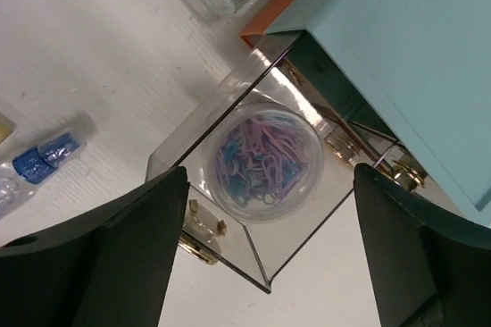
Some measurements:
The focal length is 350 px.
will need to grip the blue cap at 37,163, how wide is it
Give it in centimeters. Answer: 1.8cm
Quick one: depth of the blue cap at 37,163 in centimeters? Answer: 23.7cm
